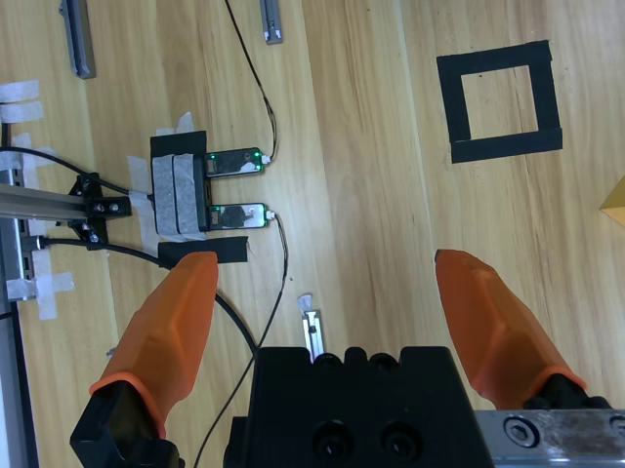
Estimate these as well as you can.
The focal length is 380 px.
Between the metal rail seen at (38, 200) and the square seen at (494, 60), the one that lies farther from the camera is the square.
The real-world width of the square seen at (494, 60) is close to 10.3 cm.
